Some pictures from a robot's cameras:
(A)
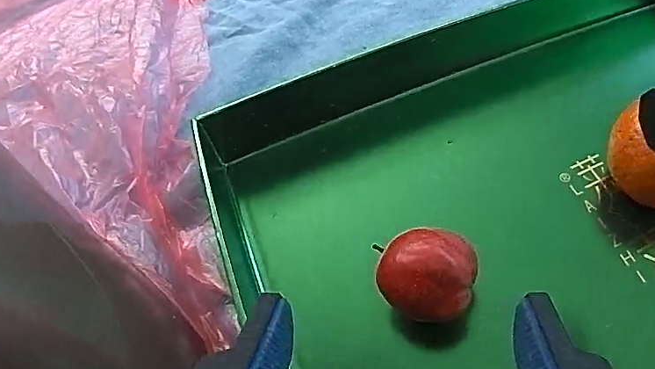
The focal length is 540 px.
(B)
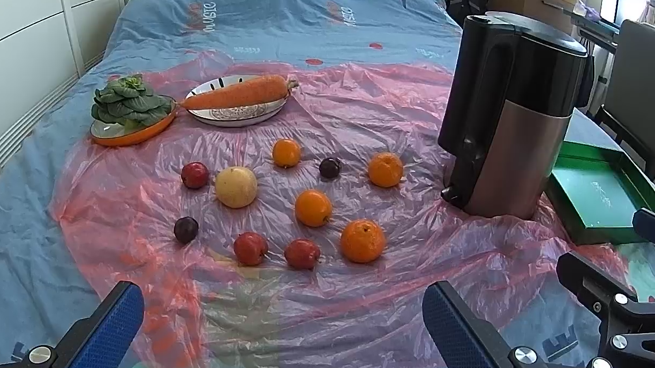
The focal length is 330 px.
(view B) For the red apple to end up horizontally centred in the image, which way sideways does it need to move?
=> right
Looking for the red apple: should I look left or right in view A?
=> right
